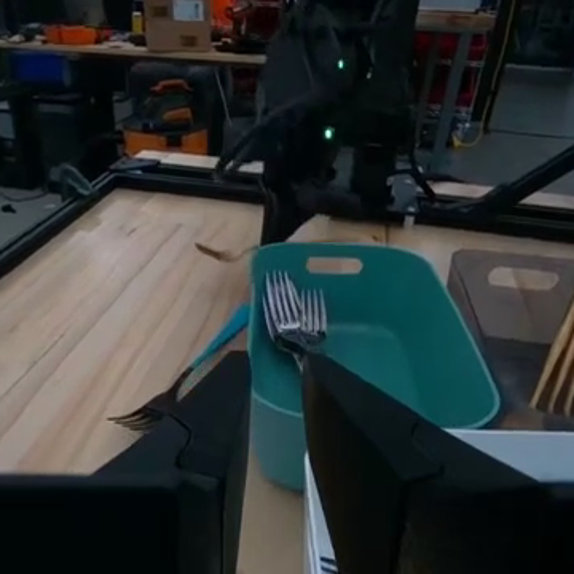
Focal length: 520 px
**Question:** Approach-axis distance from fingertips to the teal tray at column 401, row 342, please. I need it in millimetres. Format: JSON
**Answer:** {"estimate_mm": 312}

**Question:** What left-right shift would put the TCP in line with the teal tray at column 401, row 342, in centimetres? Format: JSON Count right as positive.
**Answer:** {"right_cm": 13.2}

